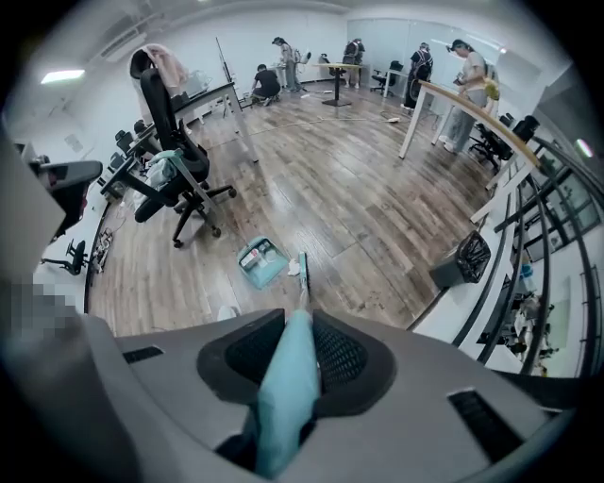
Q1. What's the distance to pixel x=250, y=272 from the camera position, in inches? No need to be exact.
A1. Depth: 33 in.

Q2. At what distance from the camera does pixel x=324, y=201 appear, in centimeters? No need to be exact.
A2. Close to 101 cm.

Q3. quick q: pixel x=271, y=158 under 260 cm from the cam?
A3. Yep.

